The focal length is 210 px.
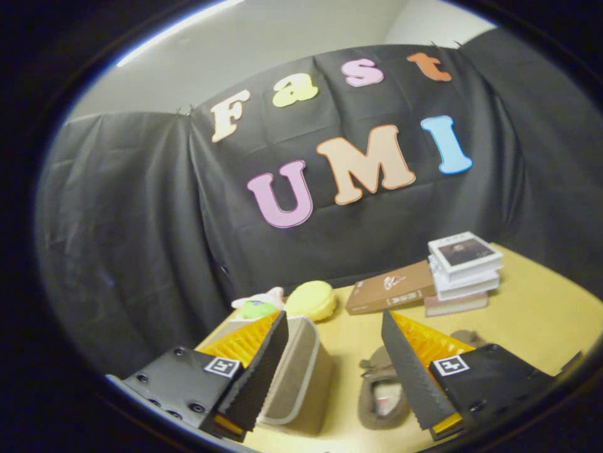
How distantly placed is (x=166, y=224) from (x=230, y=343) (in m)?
0.995

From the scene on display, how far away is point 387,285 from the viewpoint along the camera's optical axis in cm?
54.3

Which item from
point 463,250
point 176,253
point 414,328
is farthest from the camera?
point 176,253

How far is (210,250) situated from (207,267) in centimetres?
12.1

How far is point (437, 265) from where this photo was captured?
19.91 inches

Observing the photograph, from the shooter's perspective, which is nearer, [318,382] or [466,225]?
[318,382]

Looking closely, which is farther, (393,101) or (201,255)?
(201,255)

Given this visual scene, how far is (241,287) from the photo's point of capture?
3.327 ft

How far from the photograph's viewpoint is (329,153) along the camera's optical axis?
32.28 inches

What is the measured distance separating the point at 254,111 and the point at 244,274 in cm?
94.8

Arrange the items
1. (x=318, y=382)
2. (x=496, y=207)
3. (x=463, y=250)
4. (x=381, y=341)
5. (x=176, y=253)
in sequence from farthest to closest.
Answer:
(x=176, y=253) → (x=496, y=207) → (x=463, y=250) → (x=381, y=341) → (x=318, y=382)

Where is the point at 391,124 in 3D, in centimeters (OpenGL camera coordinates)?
(35.6, 50.8, -72.1)

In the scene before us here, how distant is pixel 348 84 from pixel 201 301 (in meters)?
1.419

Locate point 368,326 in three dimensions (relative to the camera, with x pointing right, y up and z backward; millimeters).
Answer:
(161, -295, -452)

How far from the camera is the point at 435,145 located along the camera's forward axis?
26.79 inches

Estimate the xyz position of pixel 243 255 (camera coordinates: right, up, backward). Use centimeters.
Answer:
(-30.3, -16.3, -102.4)

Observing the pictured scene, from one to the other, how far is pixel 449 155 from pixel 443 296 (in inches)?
27.16

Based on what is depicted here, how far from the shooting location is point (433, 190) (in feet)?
2.390

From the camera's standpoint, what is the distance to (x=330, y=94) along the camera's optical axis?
2.493 feet

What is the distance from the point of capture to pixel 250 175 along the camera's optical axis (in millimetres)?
930

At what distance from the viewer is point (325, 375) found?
0.288 meters

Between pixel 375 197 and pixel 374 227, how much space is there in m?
0.148

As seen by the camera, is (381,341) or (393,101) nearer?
(381,341)
